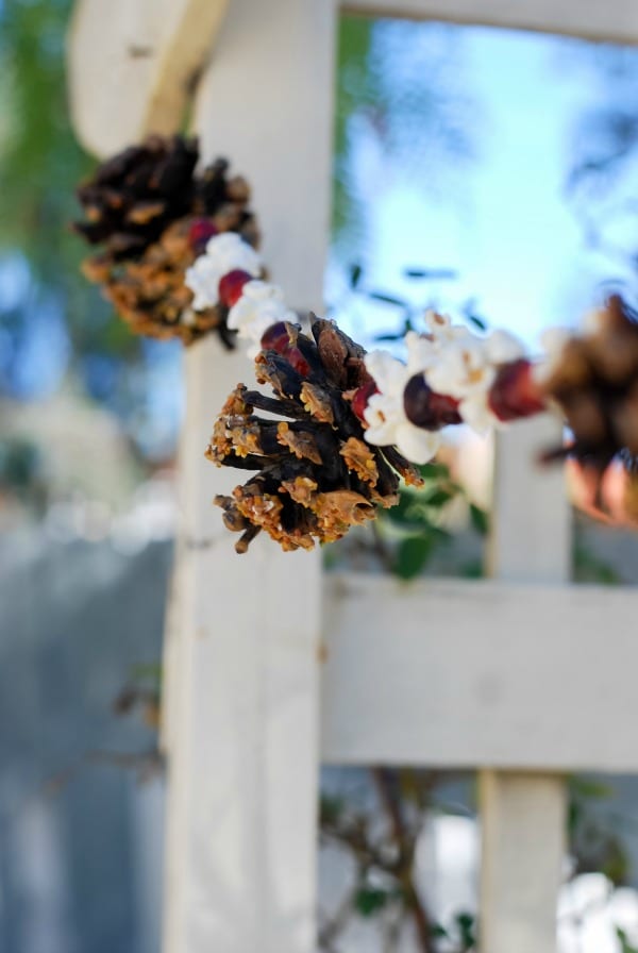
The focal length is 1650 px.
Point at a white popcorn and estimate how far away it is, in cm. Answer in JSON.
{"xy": [219, 266], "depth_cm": 55.2}
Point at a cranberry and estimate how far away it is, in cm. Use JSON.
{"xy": [516, 391], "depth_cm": 36.5}
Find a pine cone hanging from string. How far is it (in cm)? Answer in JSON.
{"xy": [304, 444], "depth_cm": 41.0}
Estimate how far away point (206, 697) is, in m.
0.676
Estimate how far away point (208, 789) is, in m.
0.675
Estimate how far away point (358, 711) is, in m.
0.722
